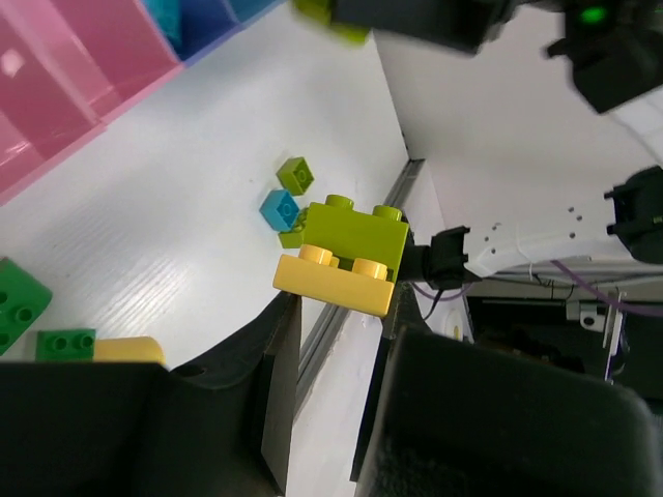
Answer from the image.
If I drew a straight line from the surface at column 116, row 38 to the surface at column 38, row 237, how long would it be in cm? Around 13.7 centimeters.
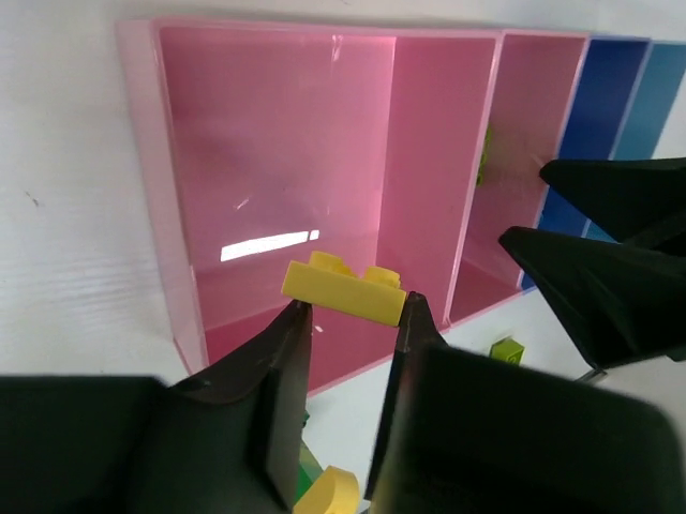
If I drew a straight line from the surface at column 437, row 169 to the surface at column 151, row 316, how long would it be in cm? Around 17.6 centimeters.
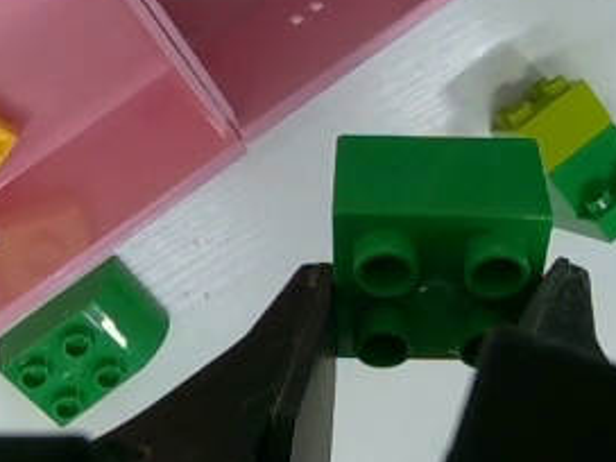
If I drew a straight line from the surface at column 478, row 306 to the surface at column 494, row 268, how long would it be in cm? Around 0.7 centimeters.
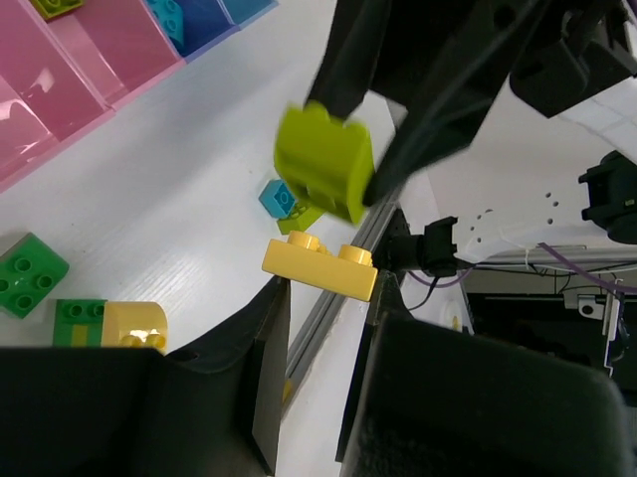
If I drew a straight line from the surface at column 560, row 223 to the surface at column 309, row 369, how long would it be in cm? Around 34.8 centimeters.
